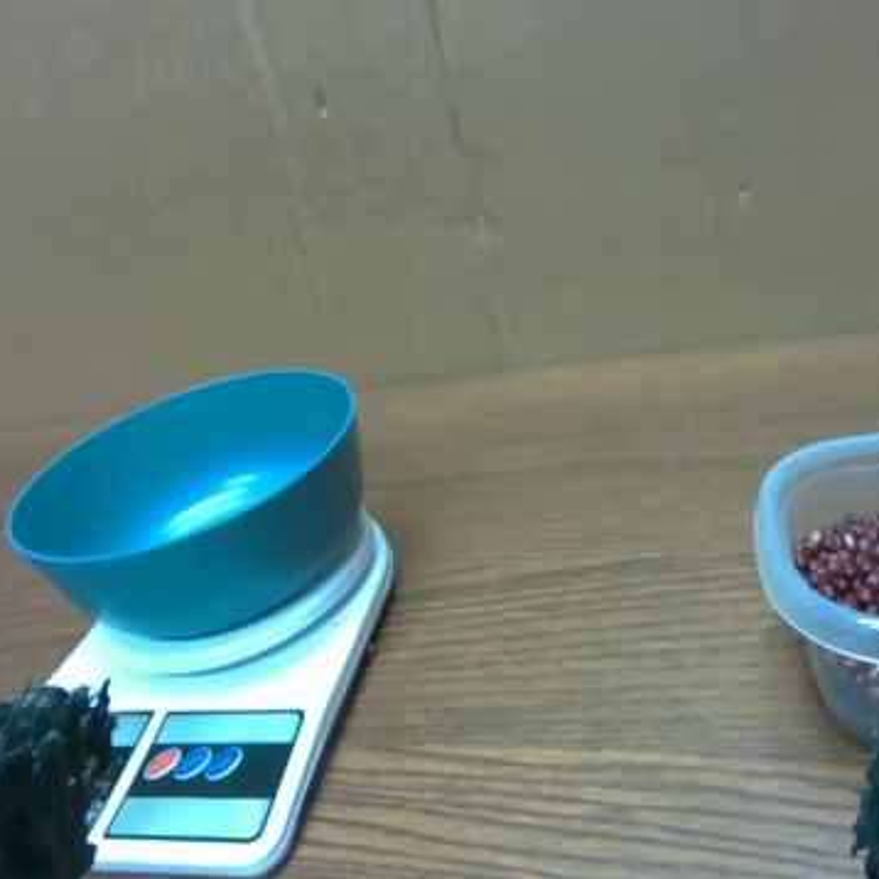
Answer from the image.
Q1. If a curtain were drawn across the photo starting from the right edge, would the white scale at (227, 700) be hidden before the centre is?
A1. no

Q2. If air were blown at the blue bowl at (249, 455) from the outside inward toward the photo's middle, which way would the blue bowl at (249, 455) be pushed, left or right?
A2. right

